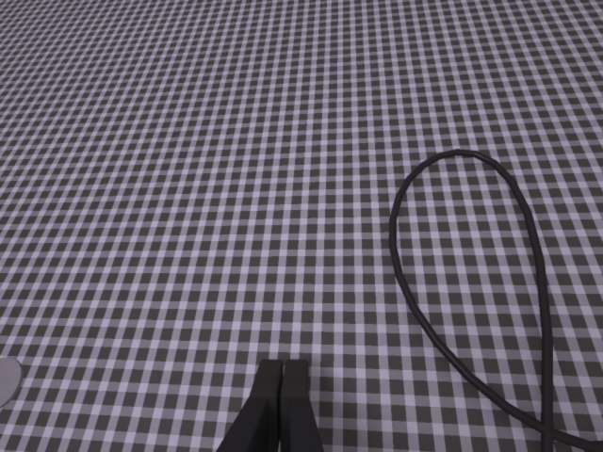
(1) How far apart are point <213, 65> and point <124, 63> in real space, point to point, in cm? Answer in JSON.
Solution: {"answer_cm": 8.3}
(2) Along the viewing direction, how far away is point <124, 63>, in cm? Answer in JSON.
Solution: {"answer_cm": 32.1}
(3) Need the farther of point <213, 65> and point <151, 397> from the camera. Answer in JSON.
Solution: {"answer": "point <213, 65>"}
